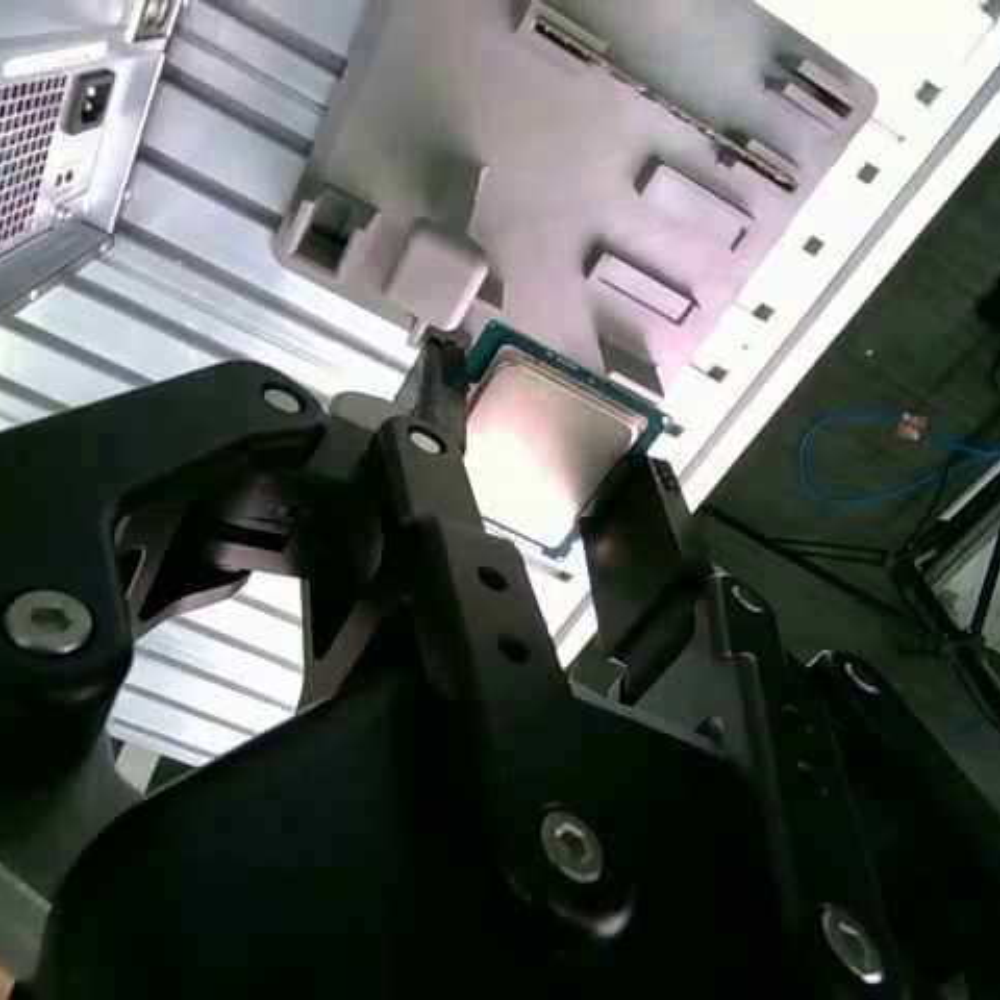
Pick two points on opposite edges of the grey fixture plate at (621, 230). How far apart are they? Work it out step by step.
Actual size ≈ 21.6 cm
Opposite edges: (347, 76), (775, 240)
Size in the image = √((775 − 347)² + (240 − 76)²) = 458 px
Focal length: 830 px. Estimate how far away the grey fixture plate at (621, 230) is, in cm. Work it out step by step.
Depth = focal length × actual size ÷ size in the image = 830 × 21.6 ÷ 458 = 39.1 cm
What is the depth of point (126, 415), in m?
0.090
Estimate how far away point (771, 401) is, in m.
0.455
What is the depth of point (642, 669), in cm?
12.7
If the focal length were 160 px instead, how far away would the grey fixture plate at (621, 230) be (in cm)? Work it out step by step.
Depth = focal length × actual size ÷ size in the image = 160 × 21.6 ÷ 458 = 7.5 cm
